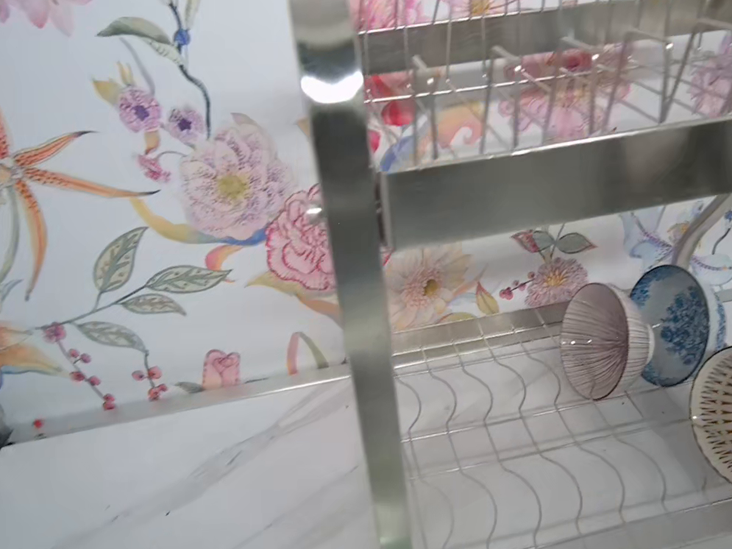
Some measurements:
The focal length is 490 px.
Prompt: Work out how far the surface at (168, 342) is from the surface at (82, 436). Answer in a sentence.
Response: In the real scene, the surface at (168, 342) and the surface at (82, 436) are separated by 13.5 cm, point to point.

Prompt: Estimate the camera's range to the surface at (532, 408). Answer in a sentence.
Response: The depth of the surface at (532, 408) is 51.3 cm.

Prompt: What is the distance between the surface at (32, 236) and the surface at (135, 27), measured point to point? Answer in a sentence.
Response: The vector from the surface at (32, 236) to the surface at (135, 27) has a length of 22.7 cm.

